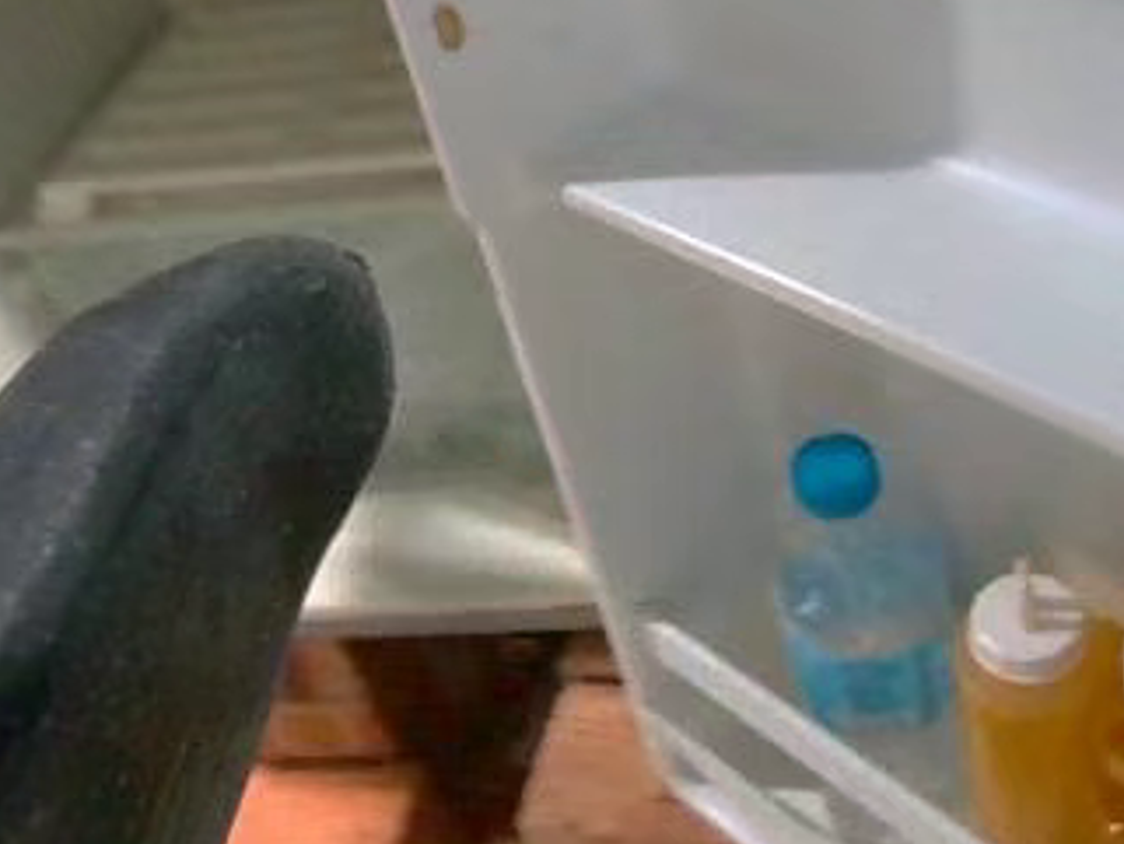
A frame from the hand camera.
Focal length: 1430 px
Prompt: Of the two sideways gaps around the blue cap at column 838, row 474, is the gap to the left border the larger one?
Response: yes

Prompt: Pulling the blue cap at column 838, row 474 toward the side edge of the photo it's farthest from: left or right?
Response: left

